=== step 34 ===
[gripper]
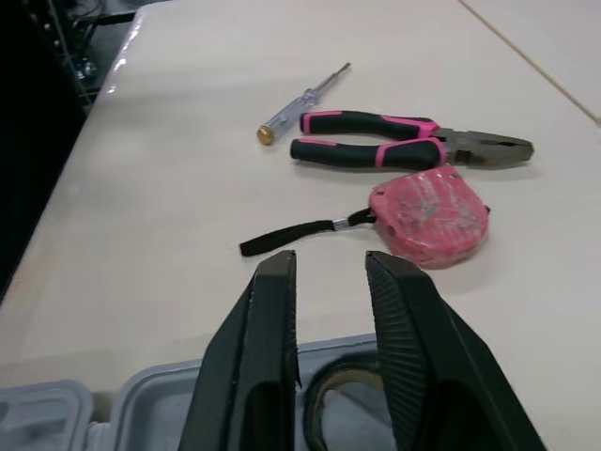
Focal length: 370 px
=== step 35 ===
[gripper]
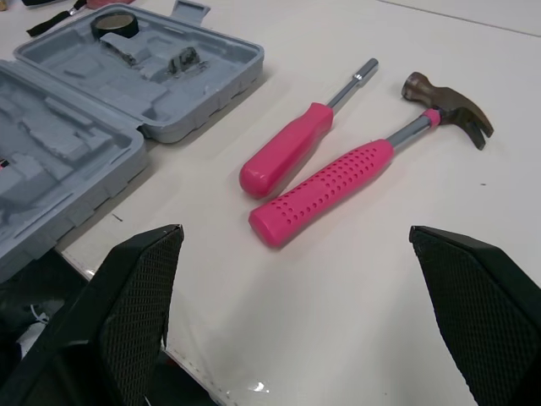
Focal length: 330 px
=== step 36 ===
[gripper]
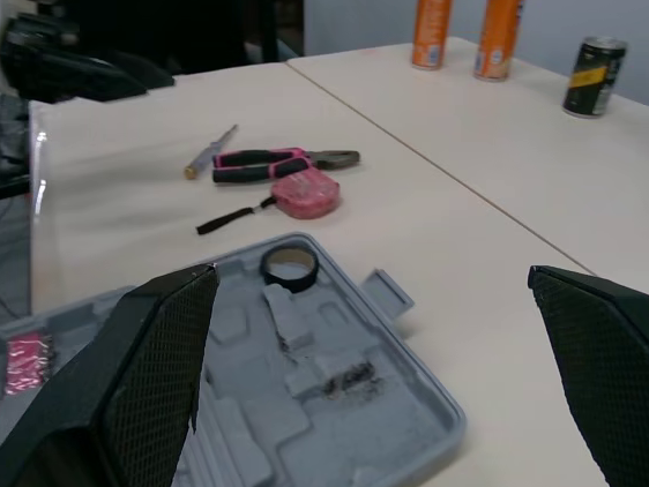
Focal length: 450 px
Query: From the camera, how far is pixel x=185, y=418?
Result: 0.084 meters
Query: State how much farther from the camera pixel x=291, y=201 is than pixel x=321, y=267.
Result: 0.070 meters
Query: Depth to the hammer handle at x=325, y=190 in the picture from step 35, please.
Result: 0.181 meters
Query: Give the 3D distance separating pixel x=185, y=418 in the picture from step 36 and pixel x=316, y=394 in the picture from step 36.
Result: 0.183 meters
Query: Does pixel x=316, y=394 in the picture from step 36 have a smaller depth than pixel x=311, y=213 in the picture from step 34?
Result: No
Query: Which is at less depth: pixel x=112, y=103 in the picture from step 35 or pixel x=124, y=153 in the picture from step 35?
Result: Pixel x=124, y=153 in the picture from step 35
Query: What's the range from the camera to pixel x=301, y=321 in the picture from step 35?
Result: 0.151 meters
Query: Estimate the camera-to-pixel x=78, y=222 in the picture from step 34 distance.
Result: 0.229 meters
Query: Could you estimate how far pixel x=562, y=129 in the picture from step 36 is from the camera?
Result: 0.555 meters
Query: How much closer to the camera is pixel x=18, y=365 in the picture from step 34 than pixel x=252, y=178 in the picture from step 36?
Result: 0.284 meters
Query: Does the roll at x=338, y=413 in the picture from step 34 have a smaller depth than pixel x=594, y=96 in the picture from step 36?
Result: Yes
